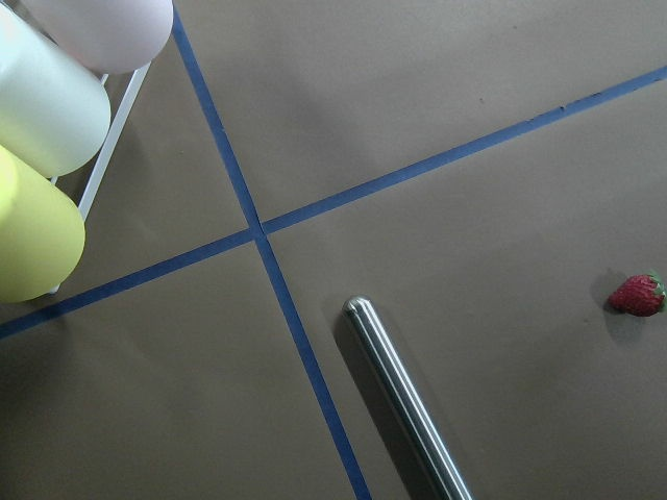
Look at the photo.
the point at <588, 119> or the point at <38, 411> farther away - the point at <588, 119>
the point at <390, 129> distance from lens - 38.6 cm
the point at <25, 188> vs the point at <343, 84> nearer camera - the point at <25, 188>
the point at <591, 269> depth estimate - 37.8 cm
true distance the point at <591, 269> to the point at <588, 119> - 12.4 cm
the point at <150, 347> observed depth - 35.3 cm
